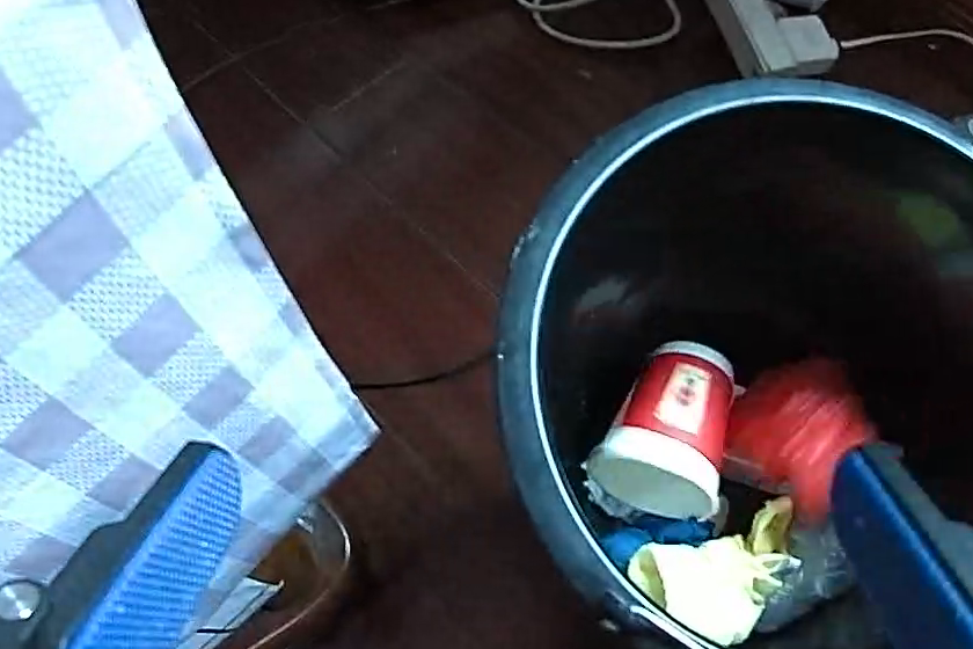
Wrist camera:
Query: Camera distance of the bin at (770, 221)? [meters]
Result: ~0.332 m
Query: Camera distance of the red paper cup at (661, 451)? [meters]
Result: ~0.334 m
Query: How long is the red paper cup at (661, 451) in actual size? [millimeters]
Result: ~93 mm
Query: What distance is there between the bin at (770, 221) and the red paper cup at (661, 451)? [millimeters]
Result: ~124 mm
